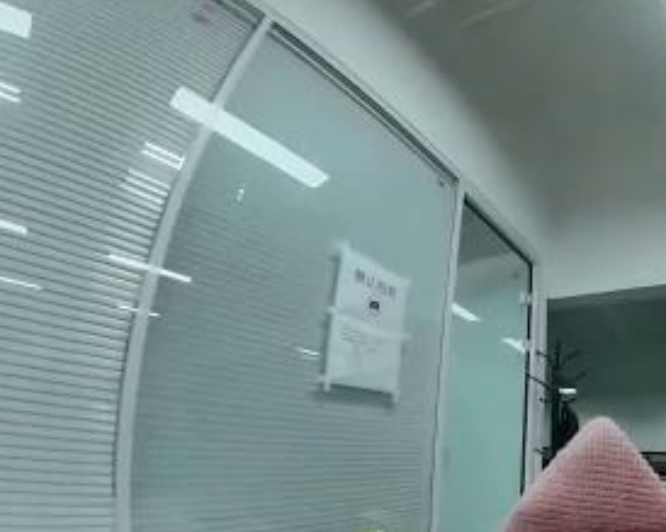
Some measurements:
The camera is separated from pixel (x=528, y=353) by 202.4cm.
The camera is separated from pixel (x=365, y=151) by 147.1cm.
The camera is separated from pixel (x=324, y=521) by 97.5cm.
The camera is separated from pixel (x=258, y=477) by 92.8cm.
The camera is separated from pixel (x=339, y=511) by 100.9cm.
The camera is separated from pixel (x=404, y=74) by 172.5cm.
